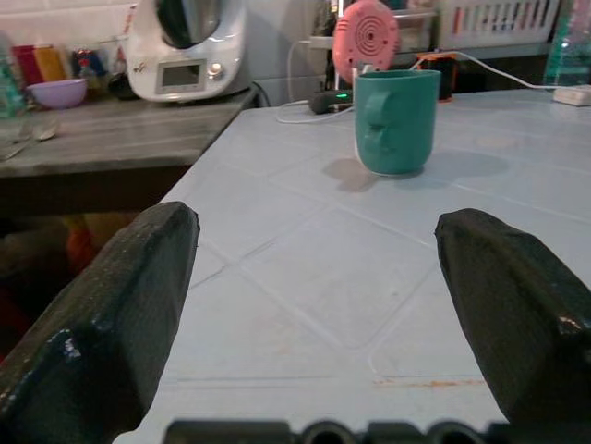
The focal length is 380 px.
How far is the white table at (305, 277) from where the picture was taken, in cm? Approximately 24.5 cm.
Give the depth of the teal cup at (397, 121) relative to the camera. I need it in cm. Approximately 34.8 cm.
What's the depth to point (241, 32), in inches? Approximately 34.7 in.
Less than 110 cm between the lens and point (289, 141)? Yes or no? Yes.
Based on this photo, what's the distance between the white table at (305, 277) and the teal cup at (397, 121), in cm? Approximately 18.6 cm.
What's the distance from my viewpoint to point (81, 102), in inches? Approximately 41.7 in.
